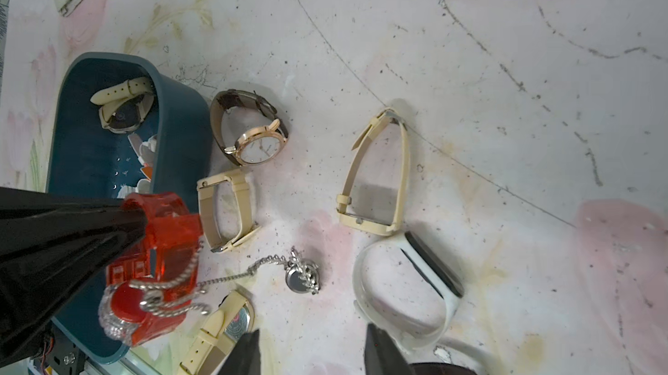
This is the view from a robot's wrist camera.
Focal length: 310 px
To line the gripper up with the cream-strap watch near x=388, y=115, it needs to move 5.0 cm right.
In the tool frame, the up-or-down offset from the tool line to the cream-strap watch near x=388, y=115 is 3.0 cm up.
